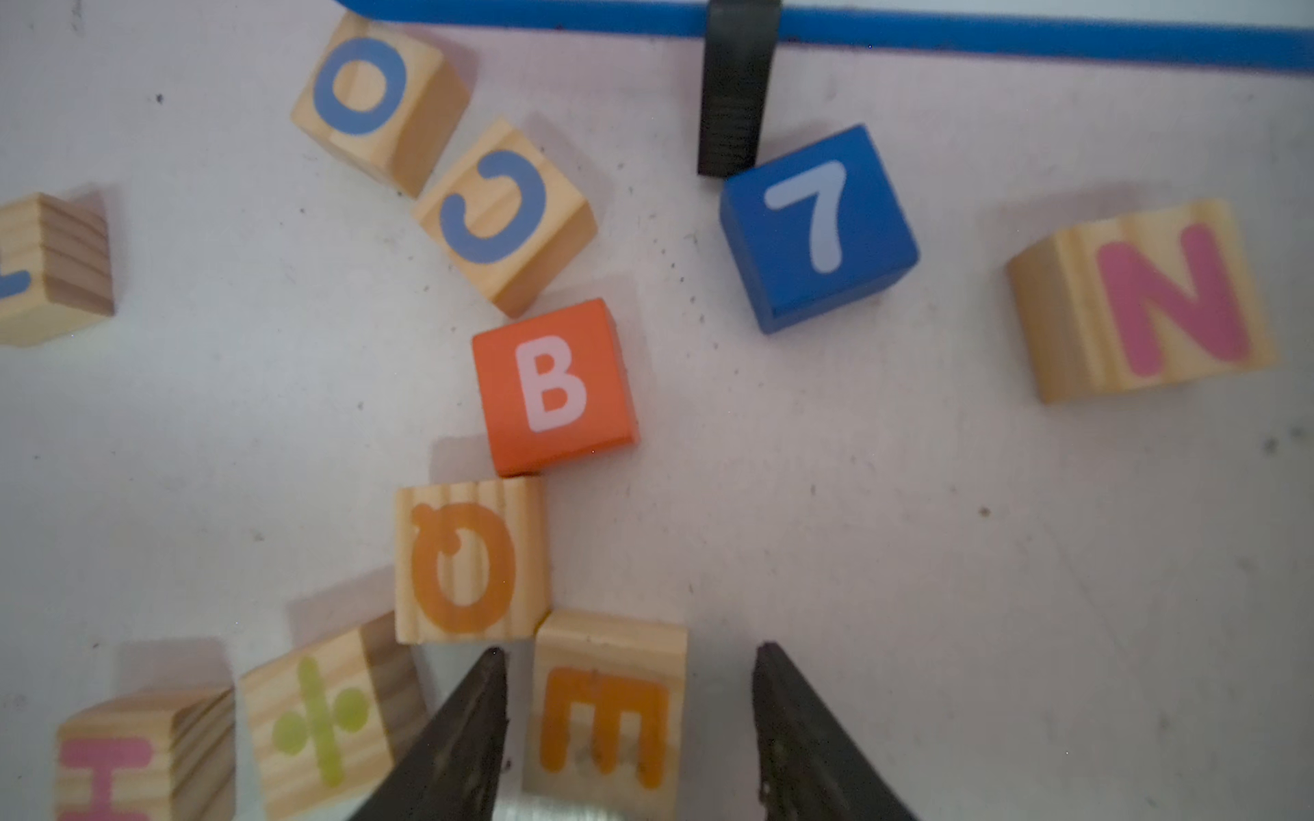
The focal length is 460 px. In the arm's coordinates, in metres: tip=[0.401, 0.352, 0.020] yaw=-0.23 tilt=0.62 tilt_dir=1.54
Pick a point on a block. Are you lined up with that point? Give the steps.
Block: pixel (1138, 295)
Spot straight below the gripper: (643, 672)
Error right in the image ~ 0.094 m
Error up in the image ~ 0.070 m
Image right, in the arm's axes = (cos(yaw), sin(yaw)) = (cos(-0.23), sin(-0.23)) = (0.974, -0.228)
Image up, in the arm's axes = (-sin(yaw), cos(yaw)) = (0.228, 0.974)
Move = error right * image right + error up * image up = 0.094 * (0.974, -0.228) + 0.070 * (0.228, 0.974) = (0.108, 0.047) m
Target = tip + move = (0.401, 0.352) + (0.108, 0.047) = (0.509, 0.399) m
Length of the move = sqrt(0.108**2 + 0.047**2) = 0.118 m
Lined up (within 0.02 m)? 0.118 >= 0.02, so no
